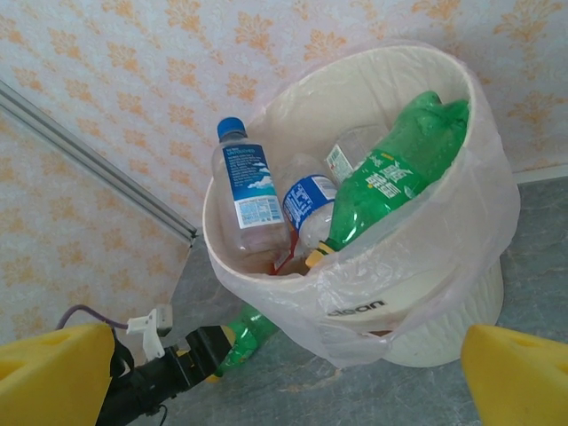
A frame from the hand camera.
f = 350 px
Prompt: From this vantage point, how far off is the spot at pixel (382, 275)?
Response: 19.2 centimetres.

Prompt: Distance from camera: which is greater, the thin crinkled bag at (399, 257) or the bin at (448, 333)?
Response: The bin.

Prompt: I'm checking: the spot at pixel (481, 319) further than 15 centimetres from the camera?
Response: Yes.

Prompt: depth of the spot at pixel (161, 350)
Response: 46.4 centimetres.

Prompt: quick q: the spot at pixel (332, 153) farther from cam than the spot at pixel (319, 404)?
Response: No.

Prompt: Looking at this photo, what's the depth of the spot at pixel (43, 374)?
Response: 6.7 centimetres.

